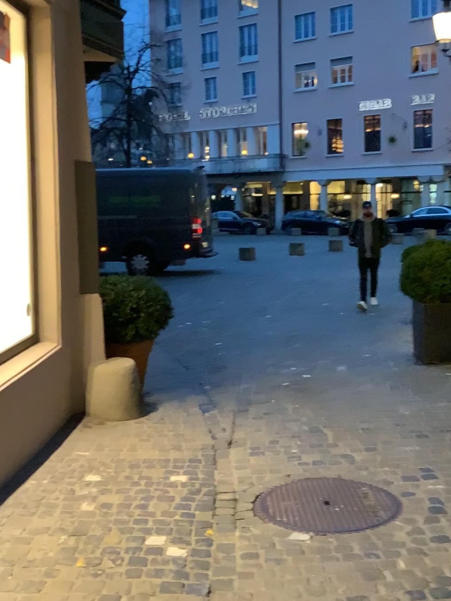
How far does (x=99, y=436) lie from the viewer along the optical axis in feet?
15.6

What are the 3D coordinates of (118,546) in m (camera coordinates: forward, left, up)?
(3.16, 0.45, -1.05)

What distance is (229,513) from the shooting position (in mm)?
3515

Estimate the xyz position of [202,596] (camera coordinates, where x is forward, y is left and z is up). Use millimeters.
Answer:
(2741, 84, -1098)

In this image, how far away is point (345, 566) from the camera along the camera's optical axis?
2.92 metres

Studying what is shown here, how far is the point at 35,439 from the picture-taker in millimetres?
4443

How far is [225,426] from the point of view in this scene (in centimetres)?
495

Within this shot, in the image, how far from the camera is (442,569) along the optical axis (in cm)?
283

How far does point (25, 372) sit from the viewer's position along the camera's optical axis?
13.9 feet

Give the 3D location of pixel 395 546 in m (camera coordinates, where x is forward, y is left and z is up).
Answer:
(3.06, -0.72, -1.04)

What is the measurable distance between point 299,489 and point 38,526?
1.31 metres

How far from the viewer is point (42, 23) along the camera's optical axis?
4.75 metres

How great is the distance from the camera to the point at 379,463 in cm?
412
